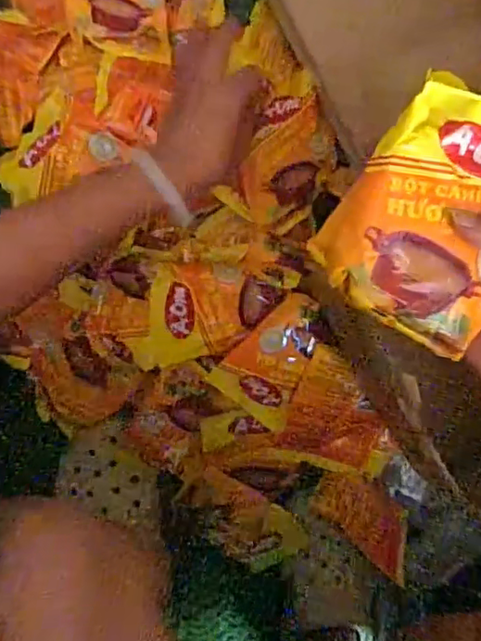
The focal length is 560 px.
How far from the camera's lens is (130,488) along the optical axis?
0.580 metres

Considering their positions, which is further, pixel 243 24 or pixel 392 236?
pixel 243 24

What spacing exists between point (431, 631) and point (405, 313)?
40.6cm

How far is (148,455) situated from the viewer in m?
0.572

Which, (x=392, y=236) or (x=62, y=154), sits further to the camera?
(x=62, y=154)

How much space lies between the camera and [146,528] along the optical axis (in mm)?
585

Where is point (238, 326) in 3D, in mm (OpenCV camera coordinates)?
(-1, 5, 522)

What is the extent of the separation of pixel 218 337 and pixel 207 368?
0.034 metres

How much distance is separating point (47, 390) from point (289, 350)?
265mm

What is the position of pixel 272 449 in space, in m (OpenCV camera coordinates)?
(0.034, 0.134, 0.581)

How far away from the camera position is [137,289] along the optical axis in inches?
21.26

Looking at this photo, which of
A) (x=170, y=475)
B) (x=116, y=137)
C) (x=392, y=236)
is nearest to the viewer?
(x=392, y=236)

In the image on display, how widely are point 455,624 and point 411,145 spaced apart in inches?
18.28

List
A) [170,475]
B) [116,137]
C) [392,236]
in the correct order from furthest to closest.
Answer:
[170,475]
[116,137]
[392,236]

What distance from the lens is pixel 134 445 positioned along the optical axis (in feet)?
1.877

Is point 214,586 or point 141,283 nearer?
point 141,283

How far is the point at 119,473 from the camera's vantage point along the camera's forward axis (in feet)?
1.903

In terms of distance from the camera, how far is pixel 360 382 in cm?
54.1

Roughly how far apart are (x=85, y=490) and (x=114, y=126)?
36.1 cm

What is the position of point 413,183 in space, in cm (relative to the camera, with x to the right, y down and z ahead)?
(9.0, -7.1, 28.8)

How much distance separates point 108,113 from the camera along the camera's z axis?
0.520 meters

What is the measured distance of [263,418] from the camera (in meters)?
0.563

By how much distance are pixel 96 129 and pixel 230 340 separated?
0.224 m
